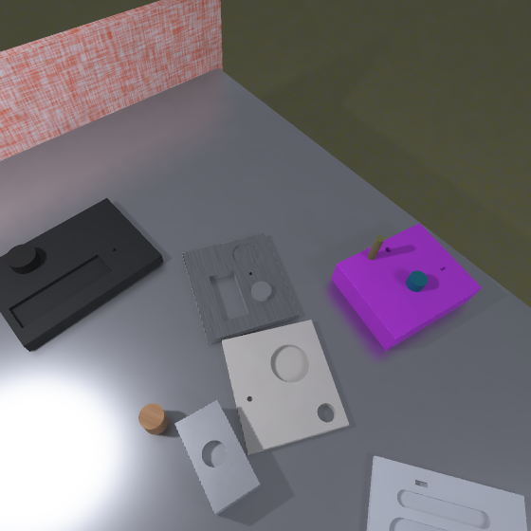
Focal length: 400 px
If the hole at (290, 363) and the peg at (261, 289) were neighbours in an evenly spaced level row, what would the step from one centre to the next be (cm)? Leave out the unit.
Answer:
11.1
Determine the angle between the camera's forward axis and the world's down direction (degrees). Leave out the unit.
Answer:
33
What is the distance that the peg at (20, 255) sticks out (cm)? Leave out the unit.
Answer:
1.8
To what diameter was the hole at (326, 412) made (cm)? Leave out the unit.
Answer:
2.3
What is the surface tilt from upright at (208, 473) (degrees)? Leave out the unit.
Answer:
90
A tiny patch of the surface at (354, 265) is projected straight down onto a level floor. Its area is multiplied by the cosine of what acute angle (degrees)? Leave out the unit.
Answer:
0
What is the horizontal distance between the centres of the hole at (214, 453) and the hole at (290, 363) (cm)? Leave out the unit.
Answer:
14.5
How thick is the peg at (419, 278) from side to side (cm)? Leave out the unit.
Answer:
2.5
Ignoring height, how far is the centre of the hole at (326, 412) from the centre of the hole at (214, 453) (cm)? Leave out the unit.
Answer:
14.3
